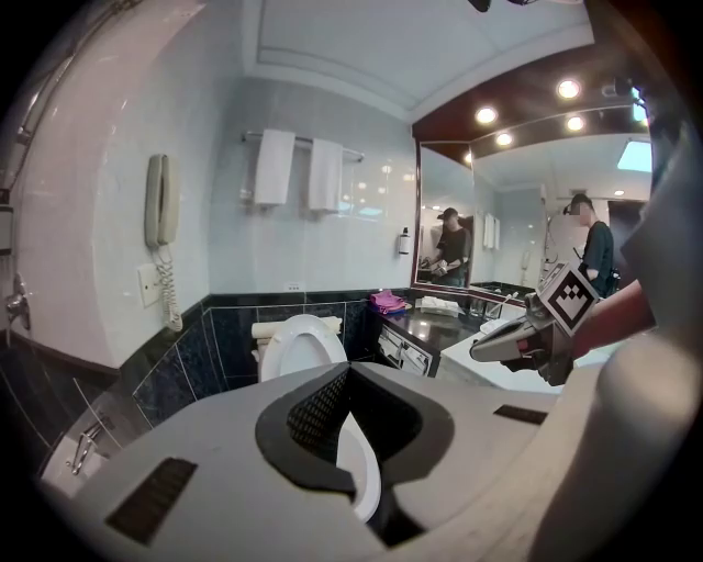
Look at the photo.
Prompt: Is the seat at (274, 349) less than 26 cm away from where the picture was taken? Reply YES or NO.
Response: NO.

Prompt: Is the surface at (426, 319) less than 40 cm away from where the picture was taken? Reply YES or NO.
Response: NO.

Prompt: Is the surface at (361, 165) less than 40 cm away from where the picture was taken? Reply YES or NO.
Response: NO.

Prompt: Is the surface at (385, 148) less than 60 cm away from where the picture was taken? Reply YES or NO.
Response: NO.

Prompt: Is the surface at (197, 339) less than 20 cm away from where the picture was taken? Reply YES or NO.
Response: NO.

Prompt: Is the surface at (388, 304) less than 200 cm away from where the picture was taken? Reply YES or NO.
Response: YES.

